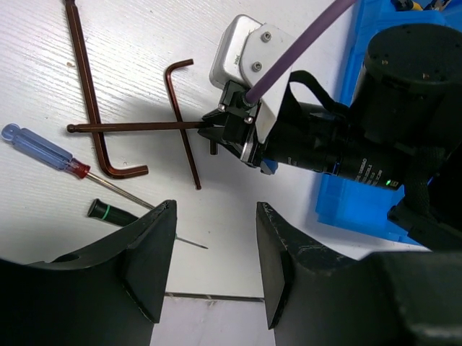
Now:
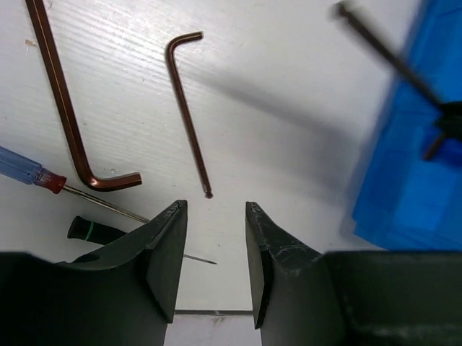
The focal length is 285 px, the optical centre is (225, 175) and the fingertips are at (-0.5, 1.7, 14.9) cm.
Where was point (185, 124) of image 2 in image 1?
[180, 129]
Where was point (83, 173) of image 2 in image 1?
[103, 163]
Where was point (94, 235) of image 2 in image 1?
[110, 215]
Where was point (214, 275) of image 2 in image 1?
[206, 259]
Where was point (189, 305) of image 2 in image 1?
[184, 289]
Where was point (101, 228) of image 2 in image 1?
[115, 210]
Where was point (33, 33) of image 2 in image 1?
[73, 58]
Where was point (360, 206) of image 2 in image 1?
[320, 200]
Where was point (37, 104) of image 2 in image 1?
[72, 109]
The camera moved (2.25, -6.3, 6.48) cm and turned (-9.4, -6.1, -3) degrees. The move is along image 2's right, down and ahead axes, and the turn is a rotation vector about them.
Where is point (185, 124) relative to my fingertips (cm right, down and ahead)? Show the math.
Same point in image 1: (180, 129)
Lens distortion: small
Corrected for the turn = (180, 129) rotated by (9.4, 6.1, 3) degrees = (213, 78)
Disparity in y = 78 - 124 = -46 px
Pixels from centre = 78 - 175 = -97 px
Depth = (focal length * move down - pixels from centre * move ahead) / disparity = (285 * (-6.3) - (-97) * 6.48) / (-46) = (-1795.5 - (-628.56)) / (-46) = -1166.94 / (-46) = 25.4 cm
Right of the camera = (x - centre x) * depth / focal length = (185 - 225) * 25.4 / 285 = -3.6 cm
Down from the camera = (y - centre y) * depth / focal length = (124 - 175) * 25.4 / 285 = -4.5 cm
Offset = (right, down, depth) - fingertips = (-3.6, -4.5, 25.4) - (-0.5, 1.7, 14.9) = (-3.1, -6.2, 10.5) cm
Between the fingers? no
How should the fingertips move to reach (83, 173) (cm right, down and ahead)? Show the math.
Same point in image 1: (103, 163)
Lens distortion: small
Corrected for the turn = (103, 163) rotated by (9.4, 6.1, 3) degrees = (137, 111)
Disparity in y = 111 - 173 = -62 px
Pixels from centre = 111 - 175 = -64 px
Depth = (focal length * move down - pixels from centre * move ahead) / disparity = (285 * (-6.3) - (-64) * 6.48) / (-62) = (-1795.5 - (-414.72)) / (-62) = -1380.78 / (-62) = 22.3 cm
Right of the camera ~ -11.3 cm
Down from the camera ~ -0.2 cm
Offset = (right, down, depth) - fingertips = (-11.3, -0.2, 22.3) - (-0.5, 1.7, 14.9) = (-10.8, -1.9, 7.4) cm
Between the fingers? no
